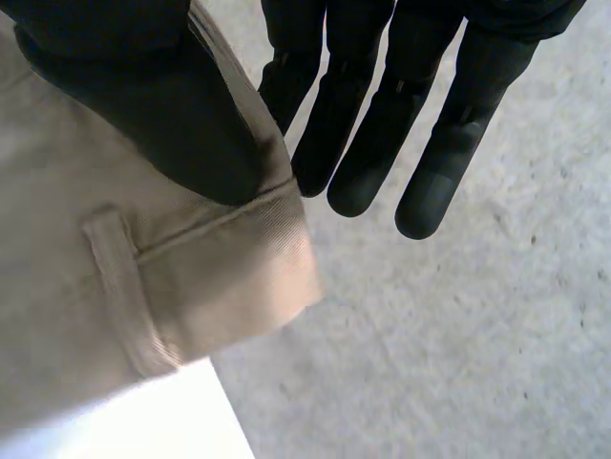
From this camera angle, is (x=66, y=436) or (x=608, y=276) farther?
(x=608, y=276)

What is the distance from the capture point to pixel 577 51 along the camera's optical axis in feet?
1.957

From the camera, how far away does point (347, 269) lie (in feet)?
2.156

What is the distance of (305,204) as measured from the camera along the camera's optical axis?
2.234 feet

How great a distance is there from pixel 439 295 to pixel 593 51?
1.500 feet

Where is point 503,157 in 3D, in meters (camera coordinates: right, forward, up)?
(0.329, 0.612, 0.113)

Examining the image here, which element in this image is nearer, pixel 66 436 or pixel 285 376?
pixel 66 436

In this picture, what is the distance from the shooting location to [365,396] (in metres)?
0.641

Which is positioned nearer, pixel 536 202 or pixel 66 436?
pixel 66 436

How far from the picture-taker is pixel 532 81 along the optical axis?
23.95 inches

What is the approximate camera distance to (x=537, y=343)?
589 mm

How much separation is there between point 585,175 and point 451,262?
24.6cm

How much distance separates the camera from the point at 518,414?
590mm

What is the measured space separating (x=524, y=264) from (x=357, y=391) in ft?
1.136

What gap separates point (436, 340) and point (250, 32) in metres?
0.652

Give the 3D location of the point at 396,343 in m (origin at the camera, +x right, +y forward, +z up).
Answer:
(0.159, 0.634, -0.198)

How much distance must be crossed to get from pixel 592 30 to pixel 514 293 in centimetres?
43.6

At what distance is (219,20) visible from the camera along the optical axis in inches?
28.70

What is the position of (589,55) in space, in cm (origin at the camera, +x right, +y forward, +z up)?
(45.6, 59.3, 27.1)

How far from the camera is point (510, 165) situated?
1.999ft

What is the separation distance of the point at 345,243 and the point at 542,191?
0.328 m
